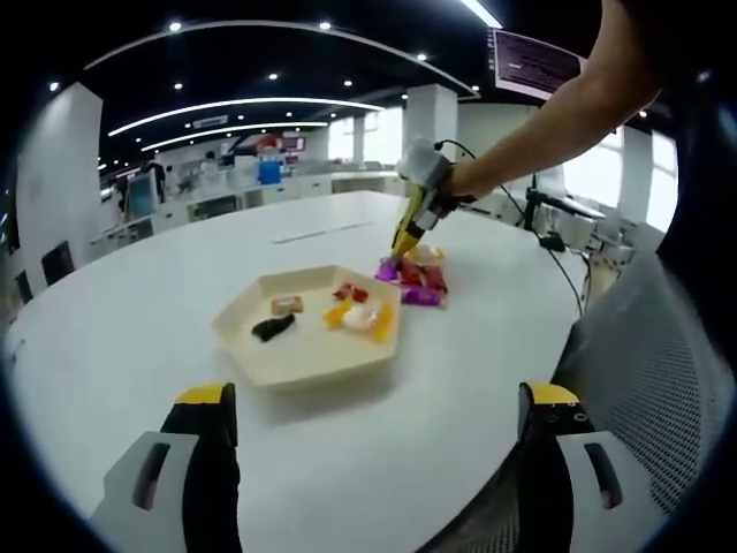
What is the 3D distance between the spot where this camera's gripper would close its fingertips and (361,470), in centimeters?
8.3

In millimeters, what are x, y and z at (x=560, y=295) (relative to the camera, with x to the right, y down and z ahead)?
(332, 27, 346)

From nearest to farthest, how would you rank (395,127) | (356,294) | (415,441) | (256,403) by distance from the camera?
(415,441), (256,403), (356,294), (395,127)

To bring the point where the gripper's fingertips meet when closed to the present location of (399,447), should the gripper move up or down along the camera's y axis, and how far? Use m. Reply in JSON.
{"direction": "down", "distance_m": 0.074}

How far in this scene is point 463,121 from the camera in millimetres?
4266

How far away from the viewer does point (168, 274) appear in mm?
387

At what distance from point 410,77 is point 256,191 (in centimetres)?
362.3

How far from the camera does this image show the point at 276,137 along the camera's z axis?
528.3 centimetres

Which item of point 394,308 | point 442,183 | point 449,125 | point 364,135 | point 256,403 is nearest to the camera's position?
point 256,403

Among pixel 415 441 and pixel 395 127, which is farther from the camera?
pixel 395 127

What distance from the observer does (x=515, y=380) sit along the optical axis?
0.200 meters

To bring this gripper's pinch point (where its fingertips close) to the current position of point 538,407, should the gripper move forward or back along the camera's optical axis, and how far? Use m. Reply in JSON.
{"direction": "back", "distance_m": 0.055}

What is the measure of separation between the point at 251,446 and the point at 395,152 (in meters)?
5.609

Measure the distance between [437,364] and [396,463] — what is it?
0.112 m

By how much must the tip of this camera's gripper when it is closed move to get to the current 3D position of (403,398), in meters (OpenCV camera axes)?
(0.026, 0.051, 0.068)

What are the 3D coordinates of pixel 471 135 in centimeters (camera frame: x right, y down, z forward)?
(204.8, -312.4, 426.5)

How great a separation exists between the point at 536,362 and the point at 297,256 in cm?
44.5

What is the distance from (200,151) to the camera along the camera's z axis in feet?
14.790

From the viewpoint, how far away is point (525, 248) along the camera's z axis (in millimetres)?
564

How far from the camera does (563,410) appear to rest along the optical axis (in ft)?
0.198

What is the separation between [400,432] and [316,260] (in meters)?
0.355

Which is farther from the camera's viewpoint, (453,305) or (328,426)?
(453,305)

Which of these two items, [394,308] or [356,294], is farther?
[356,294]

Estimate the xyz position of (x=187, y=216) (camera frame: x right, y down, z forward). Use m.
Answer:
(-1.747, -0.596, 1.681)

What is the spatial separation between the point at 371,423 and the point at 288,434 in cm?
6.7

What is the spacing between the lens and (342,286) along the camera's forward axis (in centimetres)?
33.1

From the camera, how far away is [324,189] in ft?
8.382
